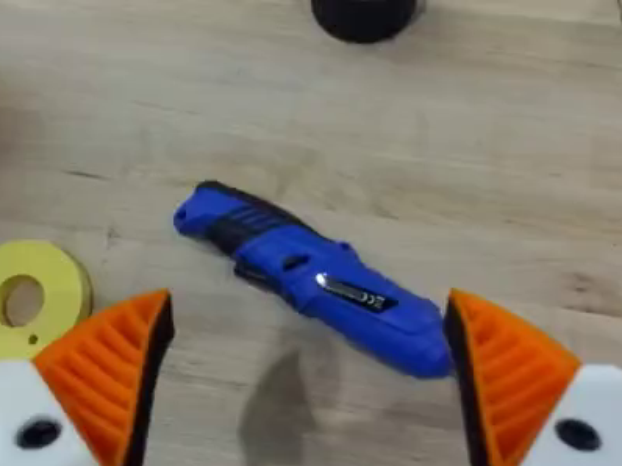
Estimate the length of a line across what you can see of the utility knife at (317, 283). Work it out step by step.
Real size: about 5.4 cm
Opposite edges: (300, 314), (342, 242)
Size in the image = sqrt((342 - 300)^2 + (314 - 242)^2) = 83 px
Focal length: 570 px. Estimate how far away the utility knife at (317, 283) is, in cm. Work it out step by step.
Distance = focal length * real size / size in the image = 570 * 5.4 / 83 = 37.1 cm
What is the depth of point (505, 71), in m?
0.434
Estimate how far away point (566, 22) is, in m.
0.442
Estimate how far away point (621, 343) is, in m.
0.374
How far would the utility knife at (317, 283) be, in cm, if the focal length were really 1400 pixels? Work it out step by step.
Distance = focal length * real size / size in the image = 1400 * 5.4 / 83 = 91.1 cm
